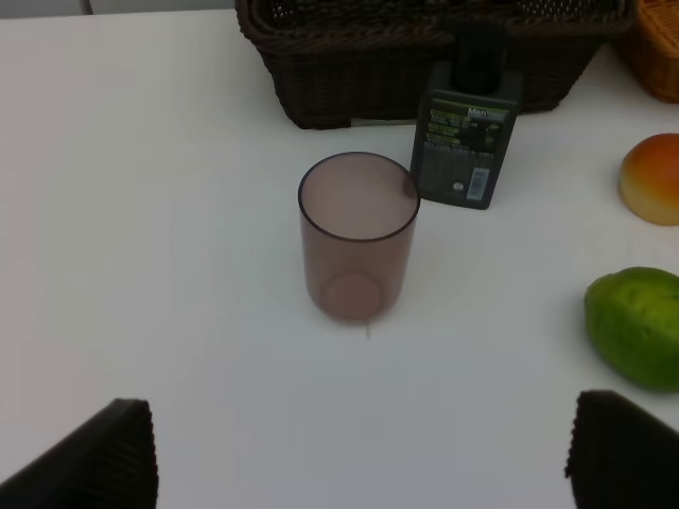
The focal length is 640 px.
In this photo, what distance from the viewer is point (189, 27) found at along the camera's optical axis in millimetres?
607

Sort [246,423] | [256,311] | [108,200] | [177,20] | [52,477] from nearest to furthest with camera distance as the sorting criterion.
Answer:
[52,477] < [246,423] < [256,311] < [108,200] < [177,20]

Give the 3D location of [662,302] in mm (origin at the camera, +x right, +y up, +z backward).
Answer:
(180, -25, -369)

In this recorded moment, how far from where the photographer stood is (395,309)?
429 millimetres

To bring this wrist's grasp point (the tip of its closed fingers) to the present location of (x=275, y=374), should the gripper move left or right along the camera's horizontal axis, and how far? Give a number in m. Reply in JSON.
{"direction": "left", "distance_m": 0.046}

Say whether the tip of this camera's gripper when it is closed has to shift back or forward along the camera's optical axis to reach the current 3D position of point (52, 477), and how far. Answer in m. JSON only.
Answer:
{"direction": "back", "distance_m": 0.033}

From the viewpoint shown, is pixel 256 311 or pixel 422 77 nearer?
pixel 256 311

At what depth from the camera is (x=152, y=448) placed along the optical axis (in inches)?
4.82

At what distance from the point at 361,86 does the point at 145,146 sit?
0.575 feet

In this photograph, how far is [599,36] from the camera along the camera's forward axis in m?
0.47

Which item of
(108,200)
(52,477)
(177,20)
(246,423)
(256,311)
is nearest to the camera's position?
(52,477)

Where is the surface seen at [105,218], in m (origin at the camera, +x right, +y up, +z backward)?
(-0.171, 0.029, -0.463)

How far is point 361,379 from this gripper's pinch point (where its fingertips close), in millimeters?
276

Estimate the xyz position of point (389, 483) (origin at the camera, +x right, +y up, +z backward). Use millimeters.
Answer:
(25, -124, -358)

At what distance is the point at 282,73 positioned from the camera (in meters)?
0.47

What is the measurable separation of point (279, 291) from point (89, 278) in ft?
0.41

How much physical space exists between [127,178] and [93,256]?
74 mm

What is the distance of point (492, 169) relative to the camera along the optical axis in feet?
1.47

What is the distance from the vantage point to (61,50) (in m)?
0.58

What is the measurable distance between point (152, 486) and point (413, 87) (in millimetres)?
426

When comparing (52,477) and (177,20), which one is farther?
(177,20)

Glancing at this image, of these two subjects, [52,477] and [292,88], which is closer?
[52,477]

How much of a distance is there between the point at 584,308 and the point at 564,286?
0.065 feet

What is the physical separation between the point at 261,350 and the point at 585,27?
1.030 feet

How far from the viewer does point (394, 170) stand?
373 mm

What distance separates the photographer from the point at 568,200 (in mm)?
497

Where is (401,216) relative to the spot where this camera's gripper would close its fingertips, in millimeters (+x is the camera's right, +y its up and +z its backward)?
(29, 54, -246)
